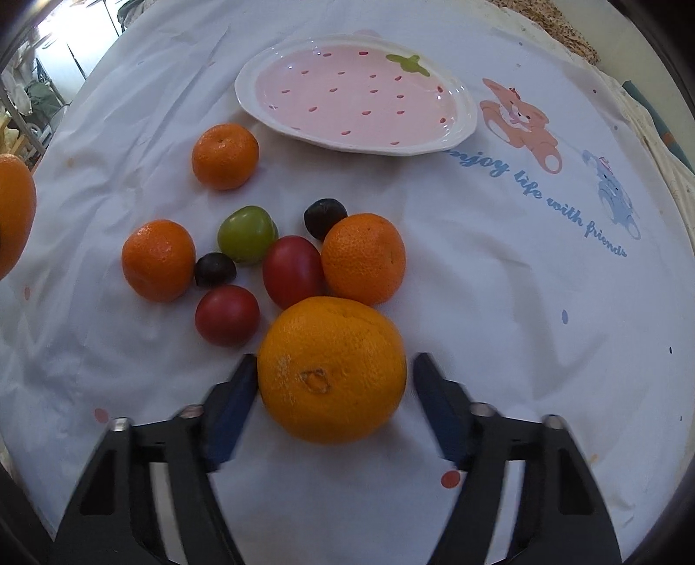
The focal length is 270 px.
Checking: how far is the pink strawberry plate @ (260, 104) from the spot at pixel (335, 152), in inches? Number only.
2.9
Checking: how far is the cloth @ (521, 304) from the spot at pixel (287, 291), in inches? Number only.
5.5
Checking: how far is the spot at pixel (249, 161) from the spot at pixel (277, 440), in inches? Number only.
6.1
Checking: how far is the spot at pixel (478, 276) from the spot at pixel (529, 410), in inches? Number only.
3.7
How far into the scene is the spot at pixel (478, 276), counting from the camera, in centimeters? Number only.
14.2
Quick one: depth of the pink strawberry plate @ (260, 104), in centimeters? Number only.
16.1
